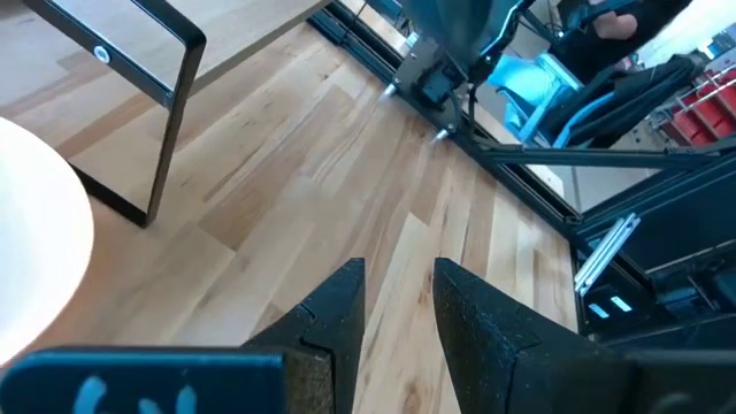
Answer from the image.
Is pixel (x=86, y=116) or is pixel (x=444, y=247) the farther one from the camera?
pixel (x=444, y=247)

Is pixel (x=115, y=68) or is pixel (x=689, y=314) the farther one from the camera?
pixel (x=689, y=314)

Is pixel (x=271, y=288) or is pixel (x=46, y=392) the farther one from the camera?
pixel (x=271, y=288)

